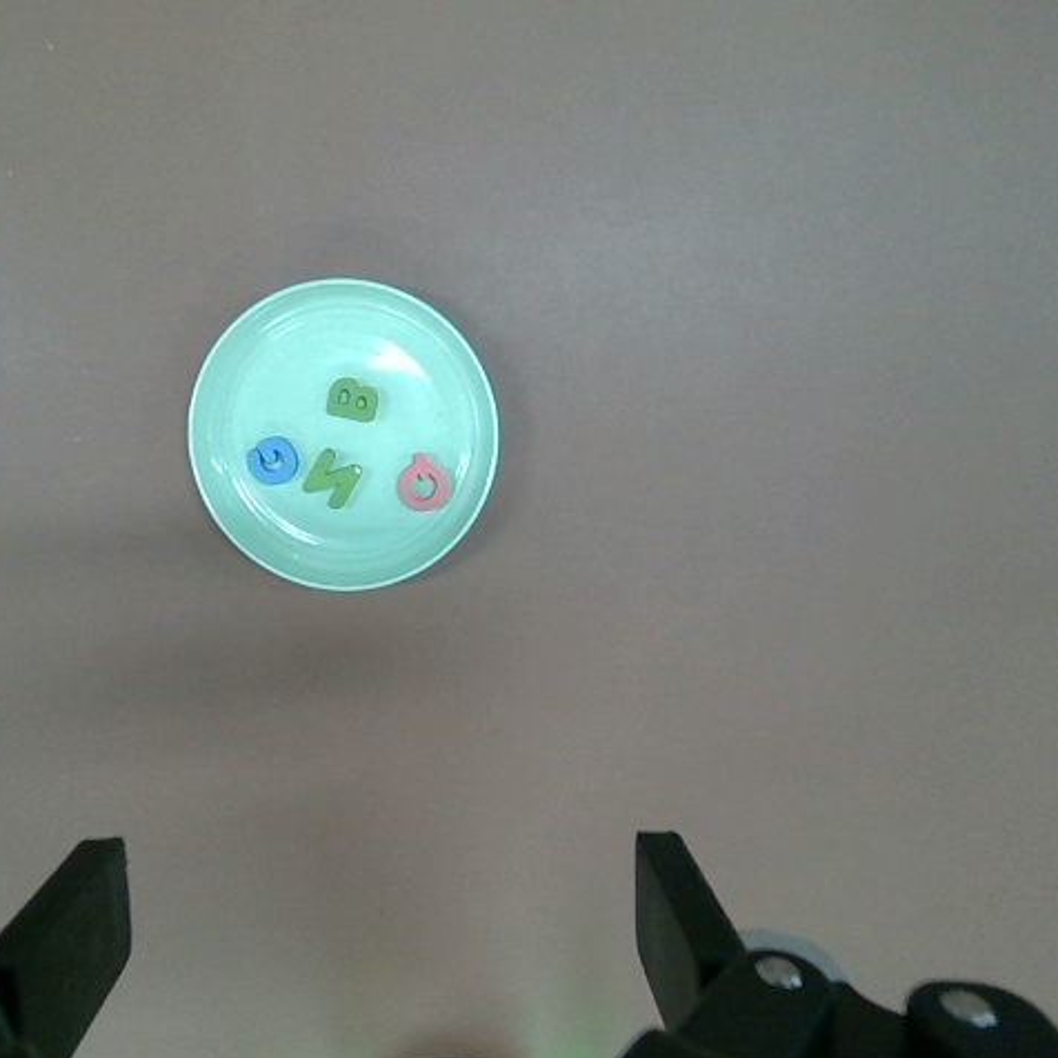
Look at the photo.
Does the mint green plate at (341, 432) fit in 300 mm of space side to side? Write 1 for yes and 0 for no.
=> 1
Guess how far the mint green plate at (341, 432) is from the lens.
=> about 570 mm
